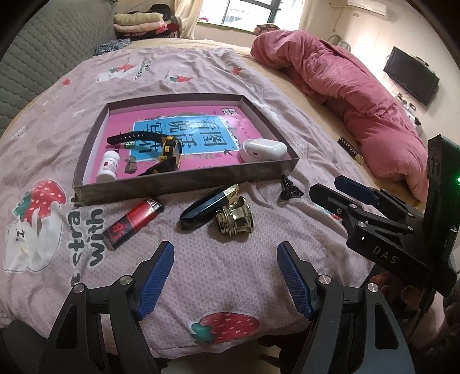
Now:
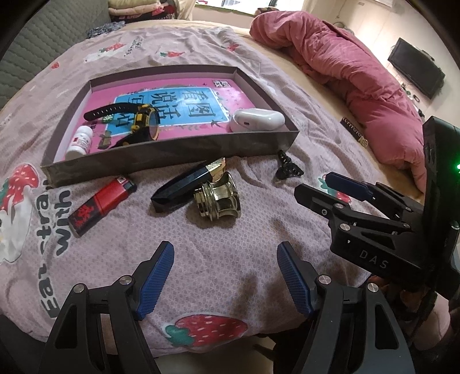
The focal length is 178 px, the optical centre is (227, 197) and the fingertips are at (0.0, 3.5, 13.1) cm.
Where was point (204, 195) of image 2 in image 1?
[224, 216]
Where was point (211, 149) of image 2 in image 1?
[226, 176]
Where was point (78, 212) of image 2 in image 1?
[112, 228]
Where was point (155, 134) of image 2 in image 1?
[178, 163]
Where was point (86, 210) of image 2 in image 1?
[120, 227]
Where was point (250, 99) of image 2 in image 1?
[256, 128]
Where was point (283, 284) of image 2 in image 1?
[285, 285]
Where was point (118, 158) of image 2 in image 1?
[148, 183]
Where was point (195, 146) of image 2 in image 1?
[213, 174]
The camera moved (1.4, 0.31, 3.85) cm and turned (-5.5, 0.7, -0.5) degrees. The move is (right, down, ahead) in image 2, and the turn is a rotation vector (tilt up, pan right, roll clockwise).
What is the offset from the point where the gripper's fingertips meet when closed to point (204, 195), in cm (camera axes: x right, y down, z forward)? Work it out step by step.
Same point in image 1: (224, 216)
Lens distortion: small
Corrected for the turn = (224, 216) rotated by (5.5, -0.7, 0.5) degrees = (222, 199)
Parallax in x = 222 − 204 = 18 px
Pixels from centre = 222 − 227 = -5 px
Depth = (focal length × move right − pixels from centre × move ahead) / parallax = (178 × 1.4 − (-5) × 3.85) / 18 = (249.2 − (-19.25)) / 18 = 268.45 / 18 = 14.9 cm
Right of the camera = (x − centre x) × depth / focal length = (204 − 227) × 14.9 / 178 = -1.9 cm
Down from the camera = (y − centre y) × depth / focal length = (195 − 197) × 14.9 / 178 = -0.2 cm
From the fingertips = (right, down, depth) − fingertips = (-1.9, -0.2, 14.9) − (0.0, 3.5, 13.1) = (-1.9, -3.7, 1.8) cm
Between the fingers? no
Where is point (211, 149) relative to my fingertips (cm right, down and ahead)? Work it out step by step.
Same point in image 1: (226, 176)
Lens distortion: too large to triangulate
Estimated depth ≈ 18.0 cm
Right of the camera ≈ -1.7 cm
Down from the camera ≈ -5.0 cm
From the fingertips = (right, down, depth) − fingertips = (-1.7, -5.0, 18.0) − (0.0, 3.5, 13.1) = (-1.7, -8.5, 4.9) cm
Between the fingers? no
